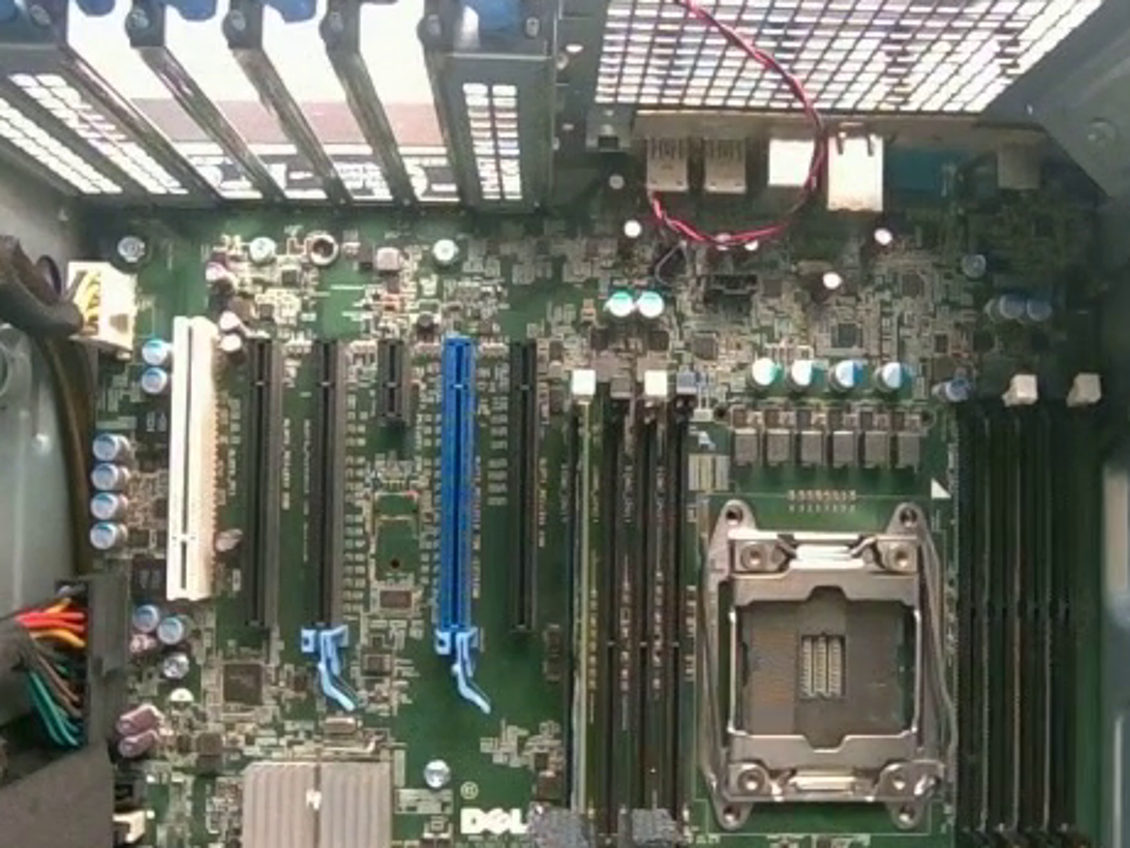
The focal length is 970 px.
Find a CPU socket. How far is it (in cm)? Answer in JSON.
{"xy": [824, 667], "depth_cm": 30.7}
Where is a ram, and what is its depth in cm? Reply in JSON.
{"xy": [584, 594], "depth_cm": 30.4}
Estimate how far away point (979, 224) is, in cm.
31.5
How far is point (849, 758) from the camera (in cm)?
30.2
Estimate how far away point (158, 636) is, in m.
0.297
